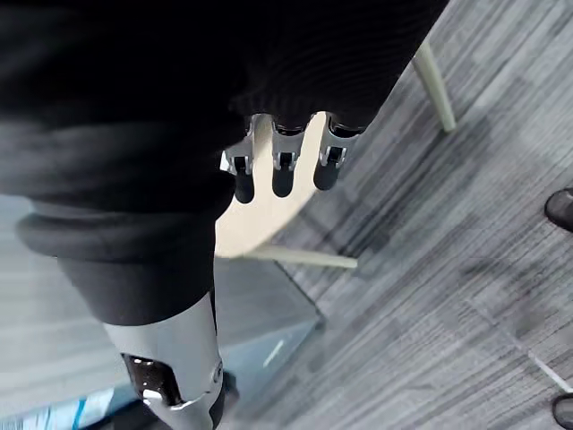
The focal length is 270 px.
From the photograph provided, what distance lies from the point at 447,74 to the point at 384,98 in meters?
0.632

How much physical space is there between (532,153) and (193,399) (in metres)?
0.635

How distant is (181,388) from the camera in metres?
0.073

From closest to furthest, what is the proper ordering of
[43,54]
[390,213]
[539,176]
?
[43,54] → [539,176] → [390,213]

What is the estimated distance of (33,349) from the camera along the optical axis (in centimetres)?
32.0

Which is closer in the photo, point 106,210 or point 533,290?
point 106,210

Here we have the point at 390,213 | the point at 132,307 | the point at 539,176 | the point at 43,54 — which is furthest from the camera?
the point at 390,213

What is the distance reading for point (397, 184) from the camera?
61.7 cm

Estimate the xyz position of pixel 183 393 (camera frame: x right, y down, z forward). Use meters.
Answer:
(-0.026, 0.046, 0.074)

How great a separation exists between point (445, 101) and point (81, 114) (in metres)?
0.590

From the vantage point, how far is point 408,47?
0.058 m

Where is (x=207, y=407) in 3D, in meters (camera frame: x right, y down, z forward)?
(-0.023, 0.056, 0.085)

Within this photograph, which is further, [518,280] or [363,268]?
[363,268]

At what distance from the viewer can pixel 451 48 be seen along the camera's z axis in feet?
1.811

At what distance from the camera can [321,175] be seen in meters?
0.162

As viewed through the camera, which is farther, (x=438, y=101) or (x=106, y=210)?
(x=438, y=101)

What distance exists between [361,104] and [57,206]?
2.85 inches

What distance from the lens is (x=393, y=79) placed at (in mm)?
69

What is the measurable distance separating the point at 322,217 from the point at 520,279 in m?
0.418

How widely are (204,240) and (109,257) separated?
1.9cm

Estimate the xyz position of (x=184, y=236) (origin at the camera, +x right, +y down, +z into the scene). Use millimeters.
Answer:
(-20, 2, 58)

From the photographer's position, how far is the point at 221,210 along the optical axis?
66 mm

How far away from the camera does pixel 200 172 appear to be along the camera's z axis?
0.054 metres
